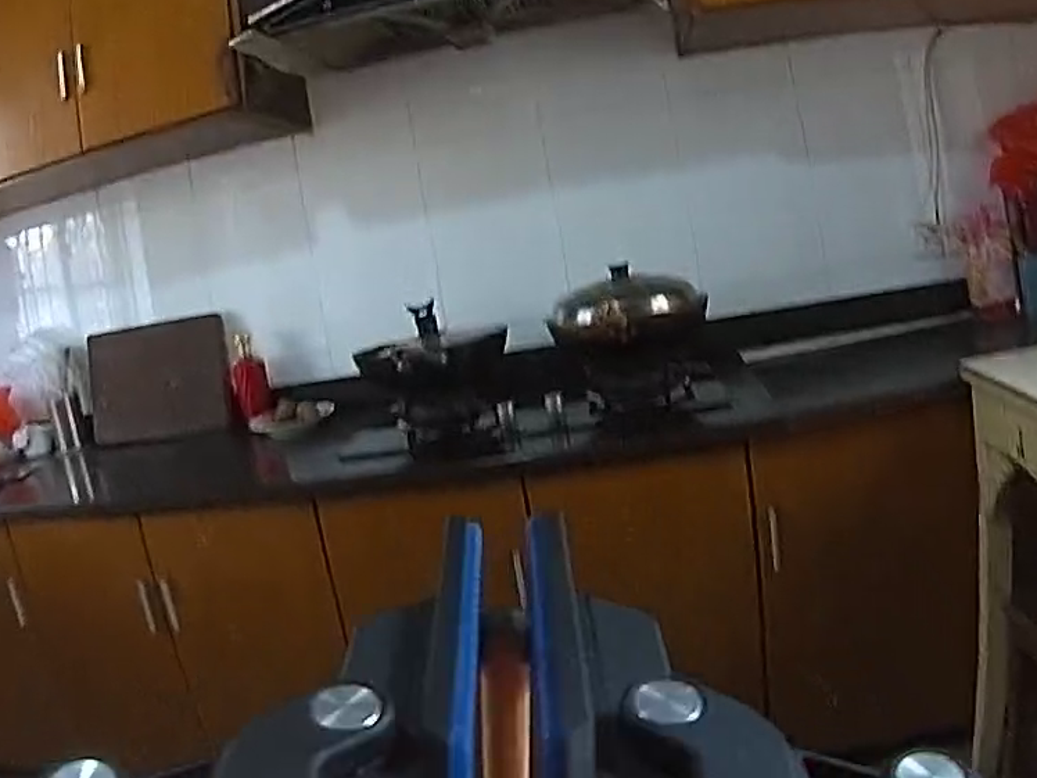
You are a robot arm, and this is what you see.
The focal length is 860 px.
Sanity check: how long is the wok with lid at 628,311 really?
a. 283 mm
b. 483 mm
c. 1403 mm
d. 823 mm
a
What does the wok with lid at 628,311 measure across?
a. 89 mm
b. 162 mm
b
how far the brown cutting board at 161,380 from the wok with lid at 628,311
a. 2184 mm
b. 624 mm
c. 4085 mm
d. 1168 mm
d
